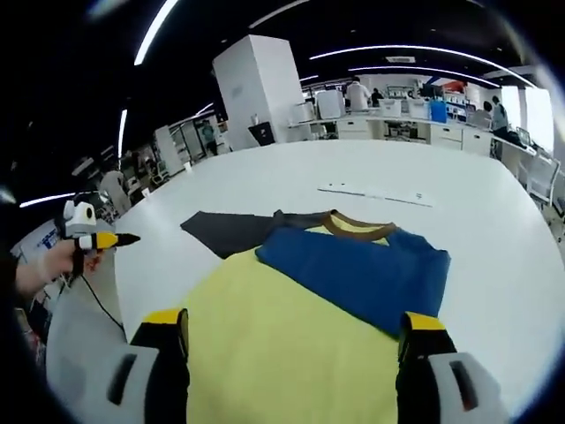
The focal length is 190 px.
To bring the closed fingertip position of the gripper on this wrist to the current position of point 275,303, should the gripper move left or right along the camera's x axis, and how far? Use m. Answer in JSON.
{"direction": "left", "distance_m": 0.032}

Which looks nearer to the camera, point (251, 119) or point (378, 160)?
point (378, 160)

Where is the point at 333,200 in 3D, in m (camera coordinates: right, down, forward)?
(0.096, -0.060, 0.417)

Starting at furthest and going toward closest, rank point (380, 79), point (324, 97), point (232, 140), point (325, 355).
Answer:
point (380, 79)
point (232, 140)
point (324, 97)
point (325, 355)

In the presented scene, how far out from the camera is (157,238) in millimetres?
498

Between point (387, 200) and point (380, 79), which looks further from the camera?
point (380, 79)

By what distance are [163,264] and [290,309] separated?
34.1 centimetres

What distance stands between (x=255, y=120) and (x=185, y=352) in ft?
9.755

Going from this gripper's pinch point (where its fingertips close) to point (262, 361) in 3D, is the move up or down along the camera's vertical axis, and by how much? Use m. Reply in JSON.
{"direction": "down", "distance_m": 0.098}

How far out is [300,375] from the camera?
0.488 ft

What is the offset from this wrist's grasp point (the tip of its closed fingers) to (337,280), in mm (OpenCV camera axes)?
(50, 16, 108)

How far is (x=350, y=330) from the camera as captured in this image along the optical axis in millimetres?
179

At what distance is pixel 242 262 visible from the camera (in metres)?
0.311

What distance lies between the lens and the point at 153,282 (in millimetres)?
323

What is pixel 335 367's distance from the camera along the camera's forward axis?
0.149 meters

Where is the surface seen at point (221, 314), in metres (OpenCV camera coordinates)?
(-0.101, 0.126, 0.235)

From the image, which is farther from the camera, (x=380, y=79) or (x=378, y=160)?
(x=380, y=79)

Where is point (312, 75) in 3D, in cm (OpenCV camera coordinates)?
(70.8, -494.9, 462.0)

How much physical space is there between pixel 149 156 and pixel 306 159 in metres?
6.018

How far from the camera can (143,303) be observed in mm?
274

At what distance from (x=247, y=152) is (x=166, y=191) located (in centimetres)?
64.2

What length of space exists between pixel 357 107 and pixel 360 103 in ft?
0.347

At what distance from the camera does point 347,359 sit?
15.2 centimetres

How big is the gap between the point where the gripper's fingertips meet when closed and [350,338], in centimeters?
9.7

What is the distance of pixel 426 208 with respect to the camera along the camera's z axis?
0.312 m

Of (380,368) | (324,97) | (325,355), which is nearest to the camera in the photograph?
(380,368)

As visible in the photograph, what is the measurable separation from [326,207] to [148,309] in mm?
433
